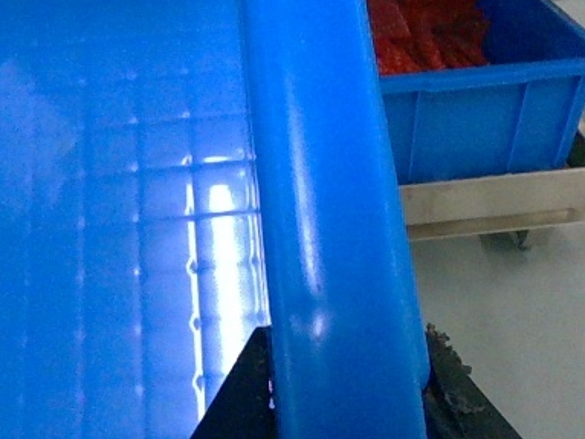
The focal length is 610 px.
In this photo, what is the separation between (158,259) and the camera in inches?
9.32

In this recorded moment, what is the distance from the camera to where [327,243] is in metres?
0.075

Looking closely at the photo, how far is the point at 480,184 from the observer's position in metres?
0.864

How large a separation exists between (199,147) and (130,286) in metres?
0.063

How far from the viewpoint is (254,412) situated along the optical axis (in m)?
0.076

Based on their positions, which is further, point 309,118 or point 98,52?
point 98,52

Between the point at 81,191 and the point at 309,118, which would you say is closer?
the point at 309,118

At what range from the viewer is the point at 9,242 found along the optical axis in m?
0.237

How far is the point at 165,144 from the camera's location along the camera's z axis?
0.823 ft

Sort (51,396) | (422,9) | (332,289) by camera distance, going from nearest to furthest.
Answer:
(332,289), (51,396), (422,9)

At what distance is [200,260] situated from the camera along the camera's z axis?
23.7 cm

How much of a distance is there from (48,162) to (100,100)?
0.112 ft

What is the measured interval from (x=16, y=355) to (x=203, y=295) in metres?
0.072

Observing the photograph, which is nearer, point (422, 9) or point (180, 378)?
point (180, 378)

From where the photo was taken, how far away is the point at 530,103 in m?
0.767

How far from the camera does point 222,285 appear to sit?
23.5cm

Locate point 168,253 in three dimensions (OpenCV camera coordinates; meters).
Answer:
(-0.048, 0.013, 0.238)

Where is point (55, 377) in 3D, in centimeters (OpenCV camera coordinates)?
(-8.6, 5.7, 22.2)

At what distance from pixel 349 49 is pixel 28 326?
19.1 centimetres

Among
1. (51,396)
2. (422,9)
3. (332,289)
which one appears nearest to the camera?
(332,289)

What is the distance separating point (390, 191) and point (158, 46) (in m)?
0.209

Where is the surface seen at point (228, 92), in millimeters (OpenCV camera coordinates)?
(-27, -54, 258)

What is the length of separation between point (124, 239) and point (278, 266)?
0.574 feet
